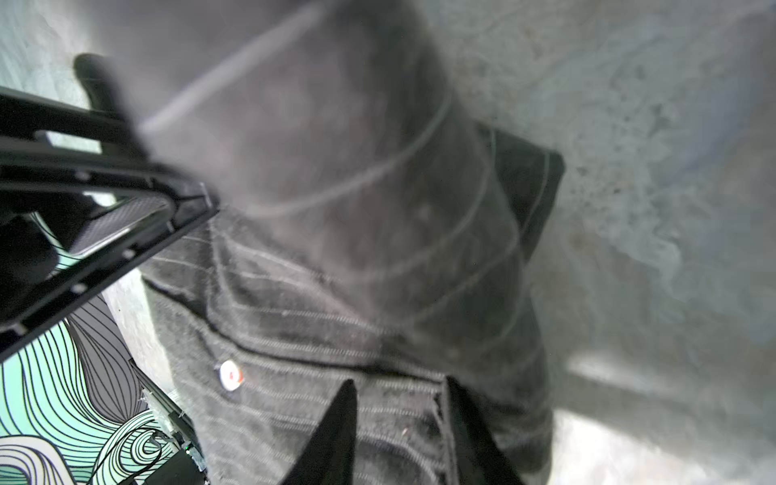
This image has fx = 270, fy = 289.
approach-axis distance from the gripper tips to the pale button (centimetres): 4
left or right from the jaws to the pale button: left
